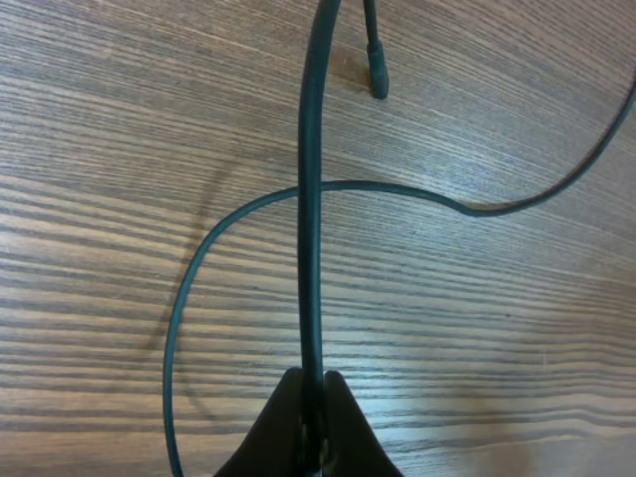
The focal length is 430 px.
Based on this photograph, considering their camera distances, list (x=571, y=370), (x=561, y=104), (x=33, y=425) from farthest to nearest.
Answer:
(x=571, y=370) > (x=561, y=104) > (x=33, y=425)

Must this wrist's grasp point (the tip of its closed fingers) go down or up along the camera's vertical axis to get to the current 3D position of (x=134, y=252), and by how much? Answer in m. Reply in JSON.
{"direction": "up", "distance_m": 0.028}

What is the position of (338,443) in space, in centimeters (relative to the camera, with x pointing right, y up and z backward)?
(0.3, -3.0, -6.2)

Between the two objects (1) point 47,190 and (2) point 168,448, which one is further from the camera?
(2) point 168,448

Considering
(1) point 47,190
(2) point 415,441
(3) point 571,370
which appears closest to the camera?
(1) point 47,190

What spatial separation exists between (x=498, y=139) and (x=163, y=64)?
183mm

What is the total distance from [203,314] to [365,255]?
3.55 inches

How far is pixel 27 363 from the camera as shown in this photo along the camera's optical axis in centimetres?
18.5

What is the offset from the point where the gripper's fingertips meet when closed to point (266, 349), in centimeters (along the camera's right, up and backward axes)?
(-2.6, -2.5, -13.5)

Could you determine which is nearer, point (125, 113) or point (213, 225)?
point (125, 113)

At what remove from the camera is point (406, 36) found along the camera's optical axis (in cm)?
20.8

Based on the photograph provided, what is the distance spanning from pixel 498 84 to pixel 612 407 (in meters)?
0.331

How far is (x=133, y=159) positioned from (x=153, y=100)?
0.084ft

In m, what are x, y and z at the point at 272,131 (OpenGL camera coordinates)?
(-0.021, 0.049, -0.197)

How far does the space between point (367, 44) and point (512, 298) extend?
19.4 cm

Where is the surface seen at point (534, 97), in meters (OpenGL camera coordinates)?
(0.126, 0.082, -0.248)

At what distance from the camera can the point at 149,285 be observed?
7.71 inches

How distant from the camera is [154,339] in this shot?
0.671ft

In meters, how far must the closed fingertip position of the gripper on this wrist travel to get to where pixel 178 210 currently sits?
0.123

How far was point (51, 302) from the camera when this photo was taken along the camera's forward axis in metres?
0.182

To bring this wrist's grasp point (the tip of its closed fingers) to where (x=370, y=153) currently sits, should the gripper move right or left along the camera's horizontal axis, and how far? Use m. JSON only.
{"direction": "right", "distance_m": 0.028}

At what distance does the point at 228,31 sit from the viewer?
0.178 metres

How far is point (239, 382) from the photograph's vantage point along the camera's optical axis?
0.751ft

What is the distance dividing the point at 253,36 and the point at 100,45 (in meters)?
0.060

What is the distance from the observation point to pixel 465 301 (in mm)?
276

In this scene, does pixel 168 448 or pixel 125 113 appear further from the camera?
pixel 168 448

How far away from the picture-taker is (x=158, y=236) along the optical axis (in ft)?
0.626
